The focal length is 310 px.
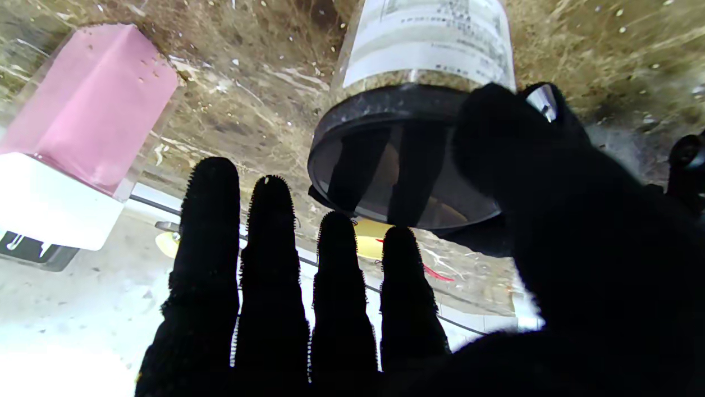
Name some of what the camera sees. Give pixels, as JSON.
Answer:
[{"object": "white label", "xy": [426, 45]}, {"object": "dark lid", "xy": [399, 163]}]

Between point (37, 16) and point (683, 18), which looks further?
point (37, 16)

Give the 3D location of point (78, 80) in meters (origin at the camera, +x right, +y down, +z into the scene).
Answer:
(-0.155, -0.067, 0.167)

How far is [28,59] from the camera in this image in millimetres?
237

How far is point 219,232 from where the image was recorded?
0.286ft

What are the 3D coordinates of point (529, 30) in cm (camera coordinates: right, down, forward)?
(8.9, -8.4, 15.4)

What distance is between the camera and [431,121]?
0.310 ft

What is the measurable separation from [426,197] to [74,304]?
0.45m

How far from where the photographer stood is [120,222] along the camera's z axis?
0.43 metres

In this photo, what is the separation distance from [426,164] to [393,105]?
26 millimetres

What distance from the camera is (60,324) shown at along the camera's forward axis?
1.117ft

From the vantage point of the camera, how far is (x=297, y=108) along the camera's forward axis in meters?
0.23

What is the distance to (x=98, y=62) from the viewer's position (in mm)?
172

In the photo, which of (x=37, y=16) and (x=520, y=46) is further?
(x=37, y=16)

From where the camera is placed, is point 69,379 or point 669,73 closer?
point 669,73

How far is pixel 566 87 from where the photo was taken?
179 millimetres

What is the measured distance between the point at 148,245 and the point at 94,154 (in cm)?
32.9

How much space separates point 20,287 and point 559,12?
1.795 feet
